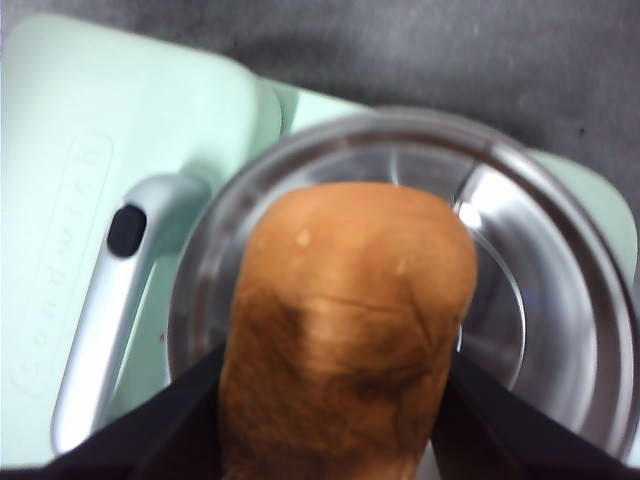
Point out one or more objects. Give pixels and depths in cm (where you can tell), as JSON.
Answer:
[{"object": "open steel pot", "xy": [521, 301]}, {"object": "potato", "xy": [345, 320], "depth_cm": 7.4}]

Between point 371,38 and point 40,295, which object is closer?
point 40,295

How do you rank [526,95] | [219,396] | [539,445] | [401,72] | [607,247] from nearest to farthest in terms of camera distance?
[539,445] → [219,396] → [607,247] → [526,95] → [401,72]

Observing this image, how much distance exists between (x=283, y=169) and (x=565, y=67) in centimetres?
19.5

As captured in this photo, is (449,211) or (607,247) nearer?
(449,211)

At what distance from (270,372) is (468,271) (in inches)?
1.53

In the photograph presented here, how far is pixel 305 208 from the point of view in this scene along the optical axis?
87 mm

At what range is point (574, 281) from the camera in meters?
0.13

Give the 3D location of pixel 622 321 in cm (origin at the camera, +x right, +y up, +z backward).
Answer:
(8.3, -2.3, -12.7)

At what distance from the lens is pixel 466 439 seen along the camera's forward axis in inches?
3.29

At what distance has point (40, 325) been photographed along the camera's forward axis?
0.780ft

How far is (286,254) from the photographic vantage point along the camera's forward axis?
0.08 meters

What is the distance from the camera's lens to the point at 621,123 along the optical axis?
0.26 meters

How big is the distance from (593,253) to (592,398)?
4.3 cm

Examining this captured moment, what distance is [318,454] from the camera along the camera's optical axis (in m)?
0.08

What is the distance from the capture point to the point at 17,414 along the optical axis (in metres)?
0.24

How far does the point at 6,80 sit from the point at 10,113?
1.9cm

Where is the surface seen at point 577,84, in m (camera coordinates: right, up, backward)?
(0.144, 0.089, -0.262)
